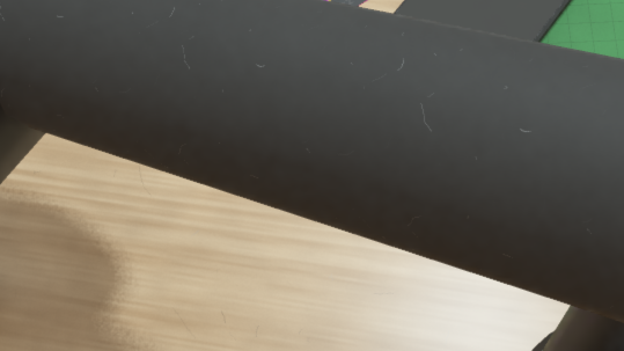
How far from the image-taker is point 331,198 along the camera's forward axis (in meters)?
0.28

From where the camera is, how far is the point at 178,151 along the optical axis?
0.31 metres

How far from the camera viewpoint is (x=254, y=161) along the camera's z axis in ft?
0.96

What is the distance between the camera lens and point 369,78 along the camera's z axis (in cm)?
27.1

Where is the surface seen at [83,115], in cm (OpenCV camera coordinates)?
(-6.9, -1.8, 33.1)

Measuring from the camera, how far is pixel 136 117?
0.32 metres

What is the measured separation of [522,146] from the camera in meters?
0.24

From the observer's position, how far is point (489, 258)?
0.26 metres

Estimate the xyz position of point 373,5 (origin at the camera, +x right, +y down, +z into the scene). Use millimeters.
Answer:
(34, -94, 596)

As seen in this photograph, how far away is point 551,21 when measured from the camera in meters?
0.57

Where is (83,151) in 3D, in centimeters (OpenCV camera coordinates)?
(-11.9, -1.3, 56.9)

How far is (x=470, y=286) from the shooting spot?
0.52m
